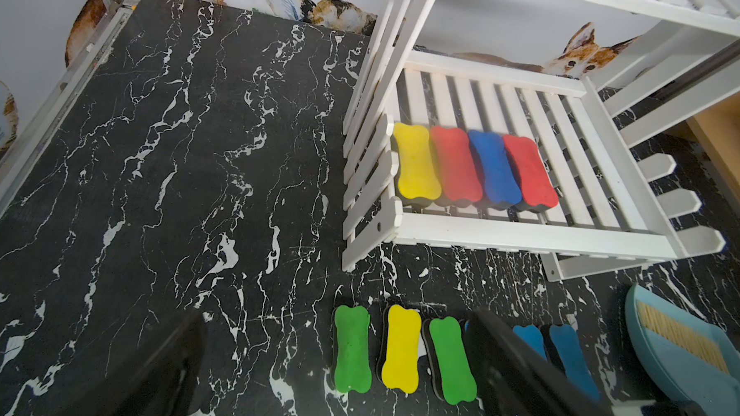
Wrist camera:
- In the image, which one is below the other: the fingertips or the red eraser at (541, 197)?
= the fingertips
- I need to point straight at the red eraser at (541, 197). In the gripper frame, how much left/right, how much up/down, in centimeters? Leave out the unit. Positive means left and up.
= -17.5, -4.2
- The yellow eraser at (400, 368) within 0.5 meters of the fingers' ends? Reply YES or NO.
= YES
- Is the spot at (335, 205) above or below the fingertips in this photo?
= above
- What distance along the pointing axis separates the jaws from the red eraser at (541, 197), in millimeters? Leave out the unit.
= 140
